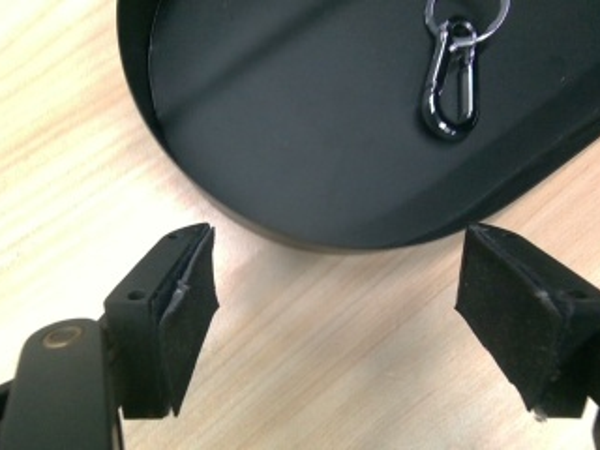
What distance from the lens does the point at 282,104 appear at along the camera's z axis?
157 millimetres

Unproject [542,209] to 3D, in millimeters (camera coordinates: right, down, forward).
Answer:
(97, -6, 161)

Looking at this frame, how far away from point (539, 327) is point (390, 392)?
0.086 metres

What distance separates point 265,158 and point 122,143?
53mm

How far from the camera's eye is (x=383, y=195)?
0.156m

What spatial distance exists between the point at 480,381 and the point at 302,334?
6.8 centimetres

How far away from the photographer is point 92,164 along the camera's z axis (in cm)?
14.9

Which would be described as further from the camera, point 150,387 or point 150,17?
point 150,17

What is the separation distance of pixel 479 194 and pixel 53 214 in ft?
0.521

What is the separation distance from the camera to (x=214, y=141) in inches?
6.03

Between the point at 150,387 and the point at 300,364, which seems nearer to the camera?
the point at 150,387

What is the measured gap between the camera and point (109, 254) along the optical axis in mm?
145

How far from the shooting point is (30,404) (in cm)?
5.3

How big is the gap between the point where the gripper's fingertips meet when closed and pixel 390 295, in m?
0.049

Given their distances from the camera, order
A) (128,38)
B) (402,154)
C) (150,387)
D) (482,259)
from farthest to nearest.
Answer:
1. (402,154)
2. (128,38)
3. (482,259)
4. (150,387)

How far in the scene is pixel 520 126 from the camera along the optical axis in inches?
6.44

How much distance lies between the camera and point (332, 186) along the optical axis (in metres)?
0.155

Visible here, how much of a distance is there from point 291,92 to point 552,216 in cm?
11.4

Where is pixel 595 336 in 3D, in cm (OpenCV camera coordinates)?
(4.9, 1.9, 6.8)

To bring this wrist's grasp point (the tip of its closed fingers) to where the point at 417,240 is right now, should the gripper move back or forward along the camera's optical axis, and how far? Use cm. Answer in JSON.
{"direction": "forward", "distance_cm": 3.9}

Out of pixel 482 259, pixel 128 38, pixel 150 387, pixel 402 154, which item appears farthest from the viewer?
pixel 402 154

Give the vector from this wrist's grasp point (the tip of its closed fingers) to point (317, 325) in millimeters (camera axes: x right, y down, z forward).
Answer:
(-3, 29, 34)

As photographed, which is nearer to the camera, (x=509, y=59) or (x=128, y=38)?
(x=128, y=38)

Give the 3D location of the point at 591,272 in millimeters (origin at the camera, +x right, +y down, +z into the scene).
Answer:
(115, 19, 159)

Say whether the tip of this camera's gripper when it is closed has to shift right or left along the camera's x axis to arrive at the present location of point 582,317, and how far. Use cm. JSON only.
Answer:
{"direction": "right", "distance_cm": 3.7}

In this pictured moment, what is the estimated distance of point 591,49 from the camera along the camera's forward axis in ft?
0.560

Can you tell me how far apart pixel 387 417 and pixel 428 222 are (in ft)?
0.239
